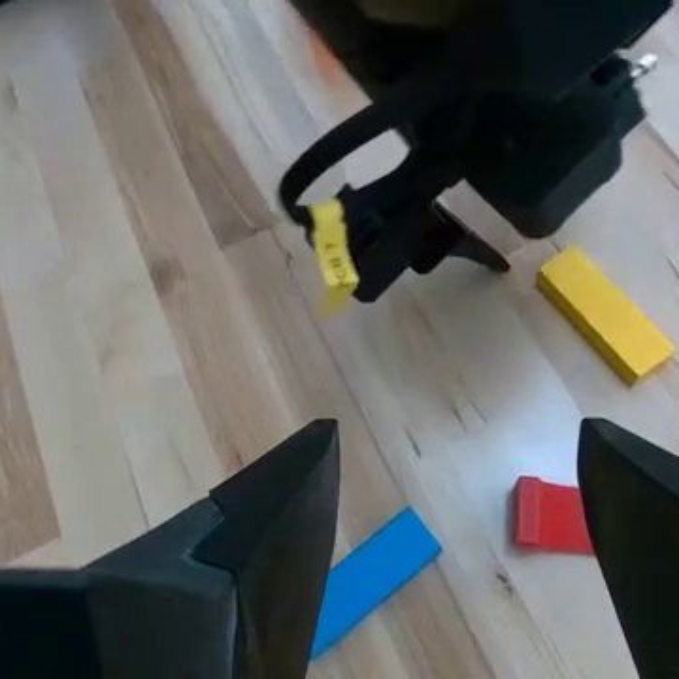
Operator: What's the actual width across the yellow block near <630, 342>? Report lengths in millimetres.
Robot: My estimate is 28 millimetres.
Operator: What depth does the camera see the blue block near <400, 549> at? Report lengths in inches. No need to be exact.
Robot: Roughly 11 inches from the viewpoint.
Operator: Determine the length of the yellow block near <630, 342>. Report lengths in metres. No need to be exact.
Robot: Looks like 0.08 metres.
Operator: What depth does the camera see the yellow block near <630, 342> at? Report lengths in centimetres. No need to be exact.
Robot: About 30 centimetres.
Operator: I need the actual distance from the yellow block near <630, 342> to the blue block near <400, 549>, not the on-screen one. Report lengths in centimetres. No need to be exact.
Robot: ~15 centimetres
